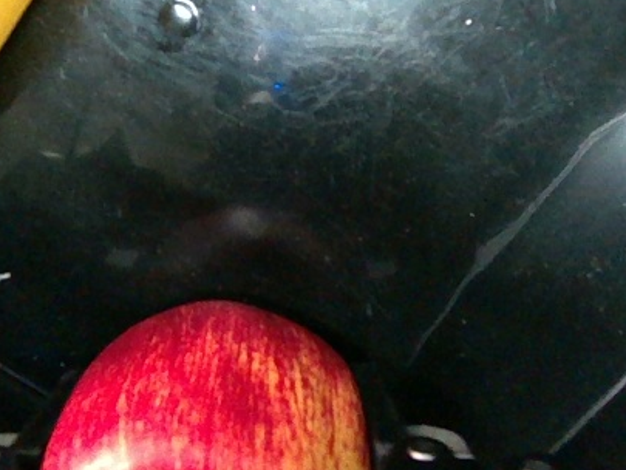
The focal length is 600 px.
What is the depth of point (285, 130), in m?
0.145
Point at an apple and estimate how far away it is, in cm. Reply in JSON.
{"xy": [204, 413], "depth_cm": 11.0}
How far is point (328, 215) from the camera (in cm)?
15.0
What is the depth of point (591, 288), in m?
0.149
